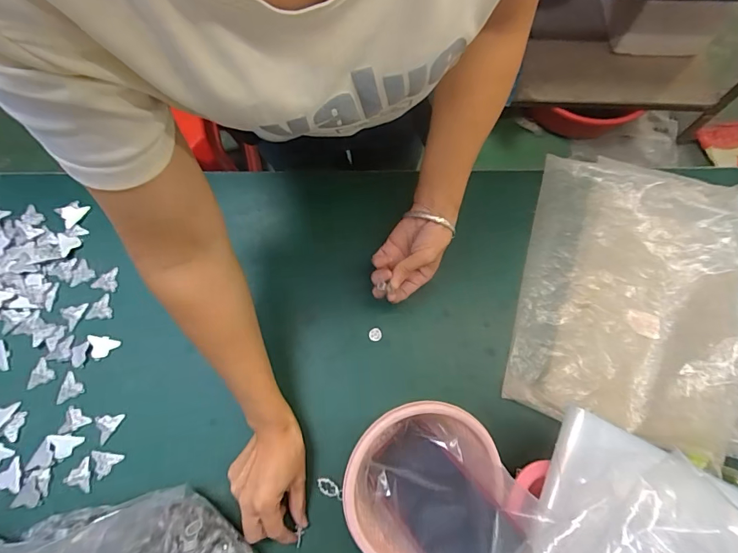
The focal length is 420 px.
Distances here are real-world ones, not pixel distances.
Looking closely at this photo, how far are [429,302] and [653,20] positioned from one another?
3.803 feet

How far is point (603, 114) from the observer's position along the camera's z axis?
139.6cm

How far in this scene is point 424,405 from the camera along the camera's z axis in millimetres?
406

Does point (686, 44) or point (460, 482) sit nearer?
point (460, 482)

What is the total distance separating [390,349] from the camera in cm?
52.9

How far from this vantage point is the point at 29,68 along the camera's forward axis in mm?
203

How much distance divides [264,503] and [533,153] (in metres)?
1.316

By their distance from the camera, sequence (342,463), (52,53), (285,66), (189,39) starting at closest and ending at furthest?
(52,53), (189,39), (285,66), (342,463)

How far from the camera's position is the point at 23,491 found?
1.623 ft

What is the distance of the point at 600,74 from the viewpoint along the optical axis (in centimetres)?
132.7

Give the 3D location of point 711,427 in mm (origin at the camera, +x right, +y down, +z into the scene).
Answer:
(367, 160, 440)

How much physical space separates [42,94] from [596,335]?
22.28 inches

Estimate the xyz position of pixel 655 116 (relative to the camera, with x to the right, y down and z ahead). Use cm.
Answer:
(100.5, -56.0, 137.2)

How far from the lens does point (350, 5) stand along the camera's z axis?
230mm

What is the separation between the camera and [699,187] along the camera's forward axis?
21.15 inches

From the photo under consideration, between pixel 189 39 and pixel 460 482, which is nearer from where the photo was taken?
pixel 189 39

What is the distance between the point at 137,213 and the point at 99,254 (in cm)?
29.7

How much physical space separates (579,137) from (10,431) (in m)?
1.582

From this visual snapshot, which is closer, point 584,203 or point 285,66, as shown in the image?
point 285,66

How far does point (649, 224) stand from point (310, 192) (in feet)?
1.531

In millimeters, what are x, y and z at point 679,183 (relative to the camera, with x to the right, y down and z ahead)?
(433, -130, 549)

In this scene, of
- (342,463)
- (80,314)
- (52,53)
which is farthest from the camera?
(80,314)

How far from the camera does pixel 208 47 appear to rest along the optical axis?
0.751 ft
